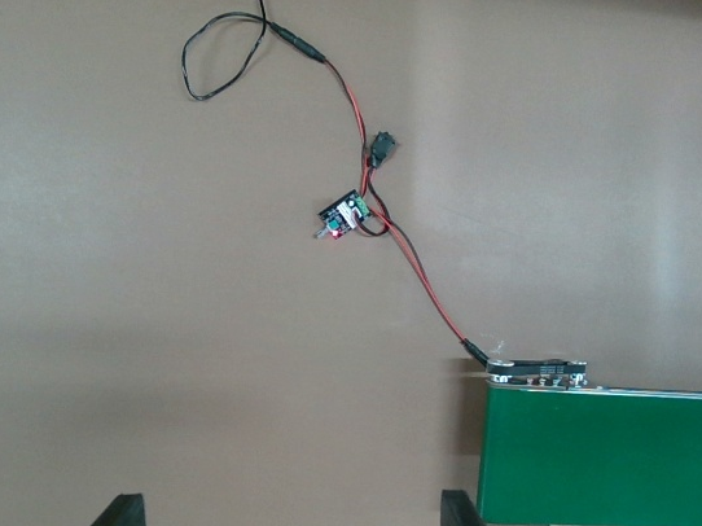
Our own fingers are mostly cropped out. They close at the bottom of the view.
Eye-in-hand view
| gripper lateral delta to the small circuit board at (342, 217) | 2.6cm to the right |
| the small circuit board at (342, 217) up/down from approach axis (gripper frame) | 13.5cm up |
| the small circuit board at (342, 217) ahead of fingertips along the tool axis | 40.8cm |
